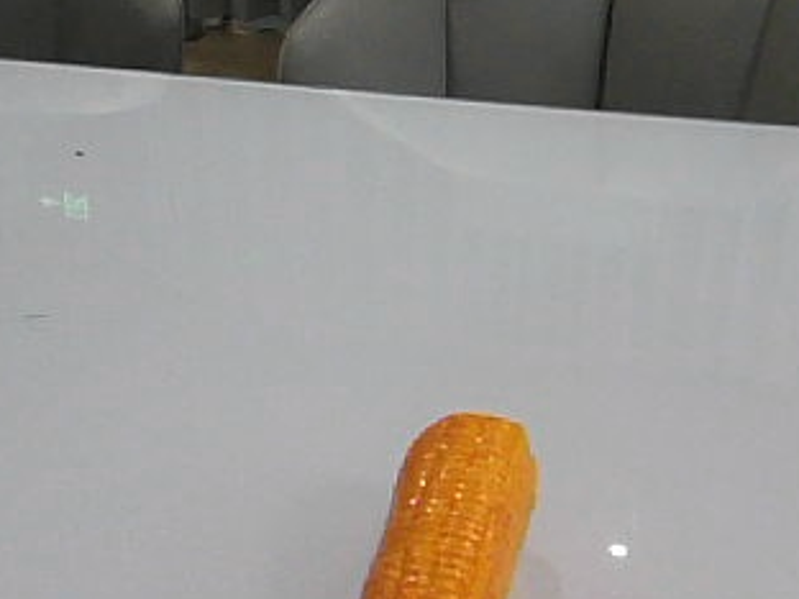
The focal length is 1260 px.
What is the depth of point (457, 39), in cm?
101.6
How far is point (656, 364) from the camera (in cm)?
55.2
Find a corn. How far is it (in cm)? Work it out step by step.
Position in the image: (467, 490)
Edge pixels: (385, 537), (513, 574)
Apparent span = sqrt((513 - 385)**2 + (574 - 537)**2) = 133 px
Real span ~ 3.9 cm
Depth = focal length * real span / apparent span = 1260 * 3.9 / 133 = 36.9 cm
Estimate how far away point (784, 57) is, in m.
0.948
